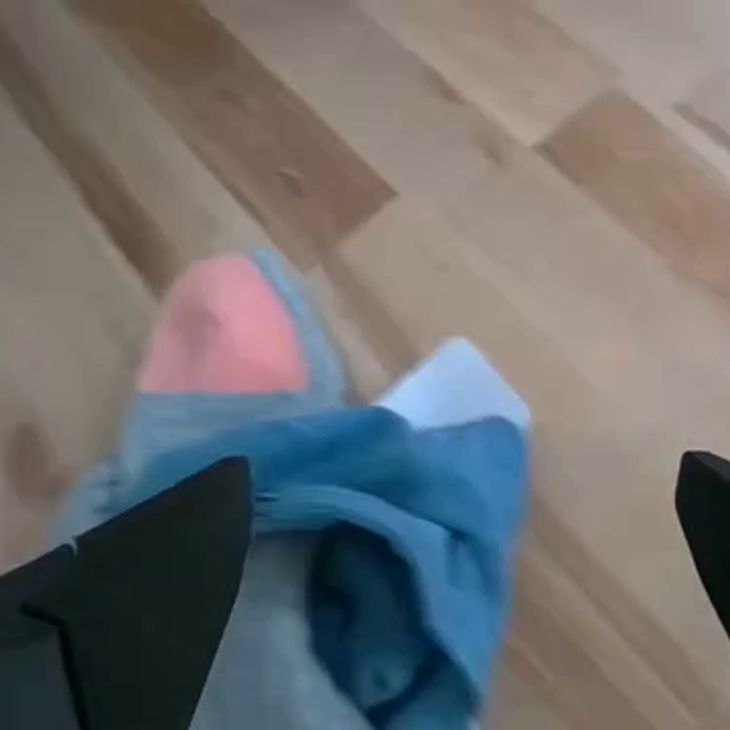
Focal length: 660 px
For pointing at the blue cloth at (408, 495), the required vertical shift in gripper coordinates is down.
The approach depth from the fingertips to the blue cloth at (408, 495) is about 3.9 centimeters.
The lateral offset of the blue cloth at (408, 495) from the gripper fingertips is 1.2 centimeters left.
